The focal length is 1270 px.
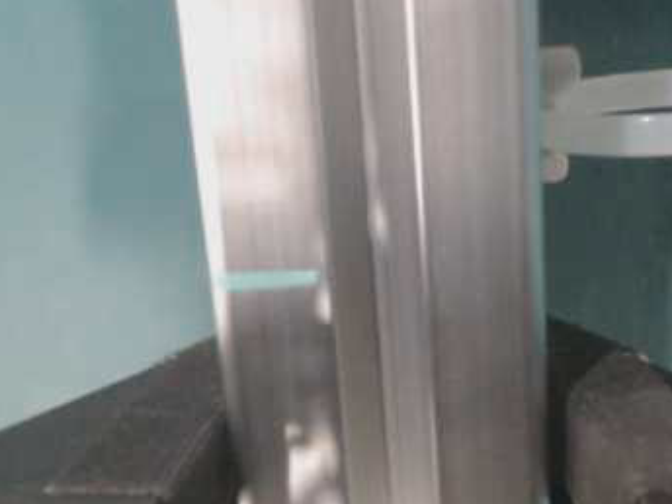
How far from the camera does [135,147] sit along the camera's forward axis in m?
0.175

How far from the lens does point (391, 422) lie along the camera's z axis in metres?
0.112

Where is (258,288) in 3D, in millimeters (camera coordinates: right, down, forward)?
(-7, 3, 109)

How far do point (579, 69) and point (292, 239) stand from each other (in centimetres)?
7.1

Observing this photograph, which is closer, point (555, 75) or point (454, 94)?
point (454, 94)

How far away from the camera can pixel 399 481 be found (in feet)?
0.372

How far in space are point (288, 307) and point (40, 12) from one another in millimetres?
78

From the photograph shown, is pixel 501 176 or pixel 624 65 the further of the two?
pixel 624 65

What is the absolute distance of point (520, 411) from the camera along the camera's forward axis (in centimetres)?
11.1

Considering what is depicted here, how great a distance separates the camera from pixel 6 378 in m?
0.189

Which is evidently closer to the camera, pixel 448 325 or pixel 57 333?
pixel 448 325

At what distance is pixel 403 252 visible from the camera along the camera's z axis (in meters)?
0.109

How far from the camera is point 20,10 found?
169mm

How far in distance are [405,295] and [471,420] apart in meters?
0.013

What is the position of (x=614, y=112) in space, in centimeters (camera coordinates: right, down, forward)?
(3.5, -1.8, 16.1)

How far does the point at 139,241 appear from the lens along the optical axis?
0.590 feet

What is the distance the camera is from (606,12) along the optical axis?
16.7 cm

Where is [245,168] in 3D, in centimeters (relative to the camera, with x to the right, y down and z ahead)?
(-0.8, -0.7, 10.7)

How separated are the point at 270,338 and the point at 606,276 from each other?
0.085 meters

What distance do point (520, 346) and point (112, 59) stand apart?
83 mm
